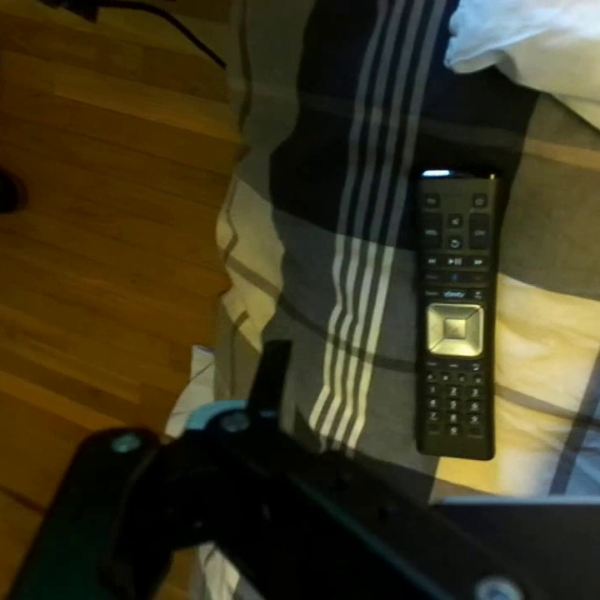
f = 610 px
(1) Is the breadth of the black remote smaller than 0.07 metres?
Solution: Yes.
(2) Estimate the distance between the camera and the black remote. Tell me briefly.
Solution: Its depth is about 0.381 metres.
